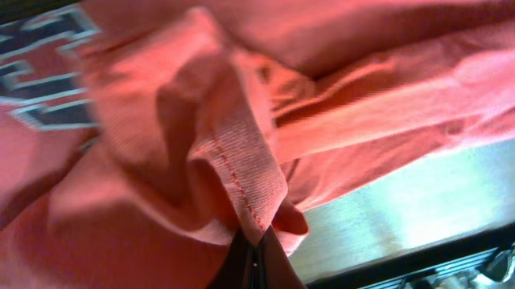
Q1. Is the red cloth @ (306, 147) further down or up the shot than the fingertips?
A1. up

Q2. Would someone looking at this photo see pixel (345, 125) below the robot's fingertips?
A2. no

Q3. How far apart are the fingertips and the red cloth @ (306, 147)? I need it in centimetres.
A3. 5.2 centimetres

